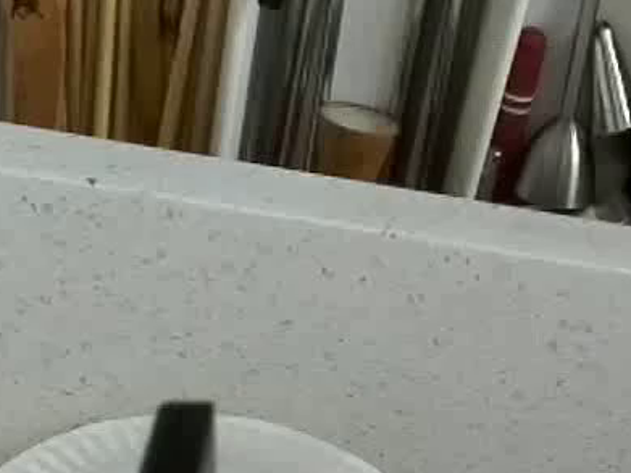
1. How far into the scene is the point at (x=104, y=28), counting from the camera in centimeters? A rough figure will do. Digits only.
54
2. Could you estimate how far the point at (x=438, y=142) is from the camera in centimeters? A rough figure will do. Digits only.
58
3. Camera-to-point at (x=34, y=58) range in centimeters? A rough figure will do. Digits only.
54
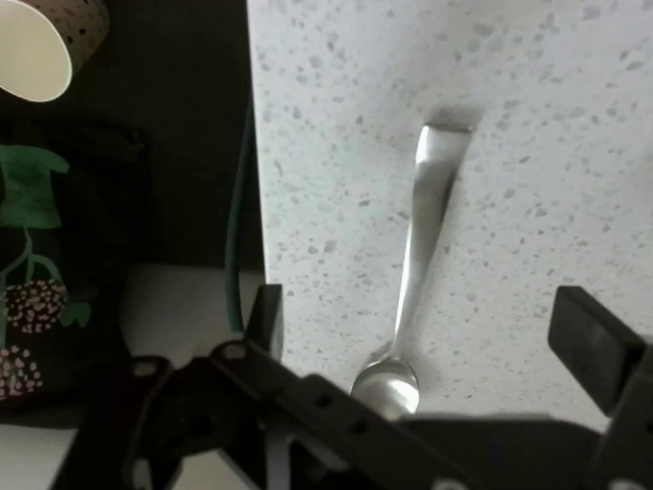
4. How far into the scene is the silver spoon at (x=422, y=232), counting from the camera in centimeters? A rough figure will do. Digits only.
17
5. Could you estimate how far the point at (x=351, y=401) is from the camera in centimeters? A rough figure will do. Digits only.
9
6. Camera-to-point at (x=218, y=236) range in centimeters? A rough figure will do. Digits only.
70
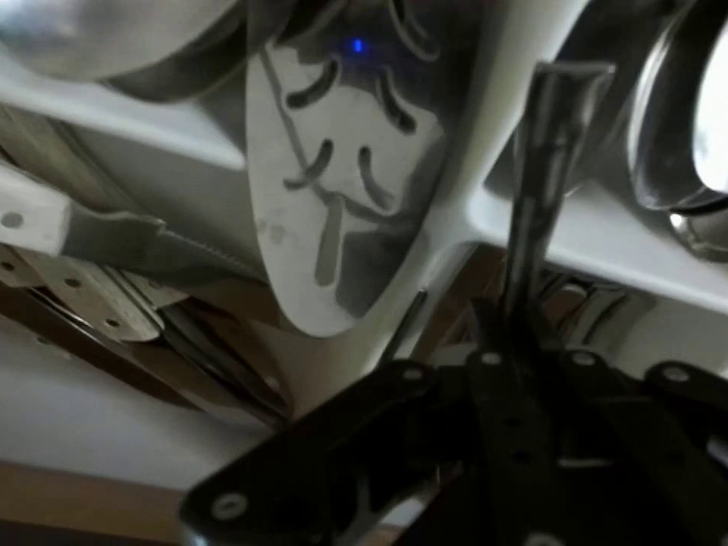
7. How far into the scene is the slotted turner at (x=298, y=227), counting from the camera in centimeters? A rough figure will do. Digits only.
14
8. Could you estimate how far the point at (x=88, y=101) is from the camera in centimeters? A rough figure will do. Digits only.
13
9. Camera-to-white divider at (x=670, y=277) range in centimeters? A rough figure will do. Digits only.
16
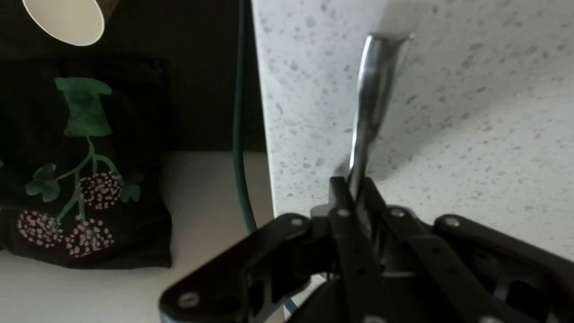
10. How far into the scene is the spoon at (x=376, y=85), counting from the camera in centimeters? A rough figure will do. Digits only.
12
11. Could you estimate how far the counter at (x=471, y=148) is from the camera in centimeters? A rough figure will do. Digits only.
15
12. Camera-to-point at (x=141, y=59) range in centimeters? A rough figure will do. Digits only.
53
